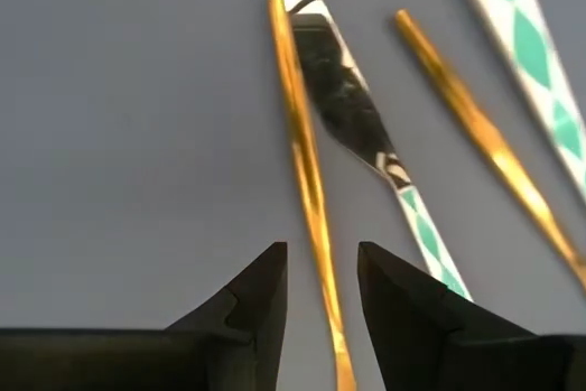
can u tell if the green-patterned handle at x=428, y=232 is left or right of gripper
Horizontally, the green-patterned handle at x=428, y=232 is offset from the gripper to the right.
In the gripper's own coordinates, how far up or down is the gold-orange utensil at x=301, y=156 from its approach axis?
In the tool frame, the vertical correction needed to align with the gold-orange utensil at x=301, y=156 is 0.023 metres up.
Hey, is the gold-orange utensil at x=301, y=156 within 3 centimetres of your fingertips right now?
No.
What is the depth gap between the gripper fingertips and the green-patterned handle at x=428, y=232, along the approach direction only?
Along the tool axis, the green-patterned handle at x=428, y=232 sits beyond the tool tip by 0.040 metres.
